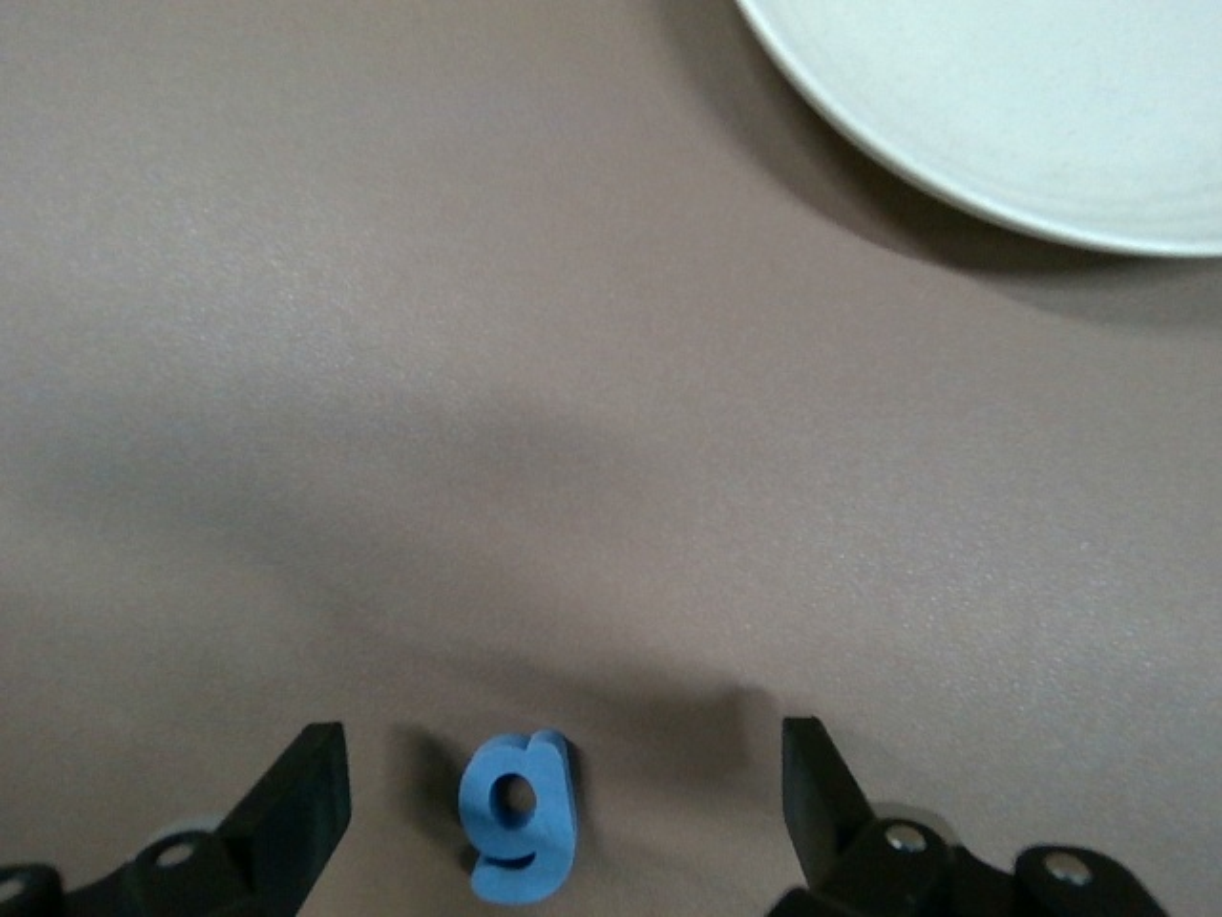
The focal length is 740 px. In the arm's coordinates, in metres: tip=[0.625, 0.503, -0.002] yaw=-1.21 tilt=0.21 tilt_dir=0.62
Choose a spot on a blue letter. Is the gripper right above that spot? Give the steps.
Blue letter: pixel (527, 849)
Spot straight below the gripper: (566, 730)
Offset right in the image ≈ -0.008 m
Offset up in the image ≈ -0.023 m
Image right, in the arm's axes = (cos(yaw), sin(yaw)) = (cos(-1.21), sin(-1.21)) = (0.353, -0.936)
Image up, in the arm's axes = (-sin(yaw), cos(yaw)) = (0.936, 0.353)
Move = offset right * image right + offset up * image up = -0.008 * (0.353, -0.936) + (-0.023) * (0.936, 0.353) = (-0.024, -0.001) m
Goal = tip + move = (0.625, 0.503) + (-0.024, -0.001) = (0.601, 0.502) m
Distance to move = sqrt((-0.024)^2 + (-0.001)^2) = 0.024 m
Lined up (within 0.02 m)? 0.024 >= 0.02, so no
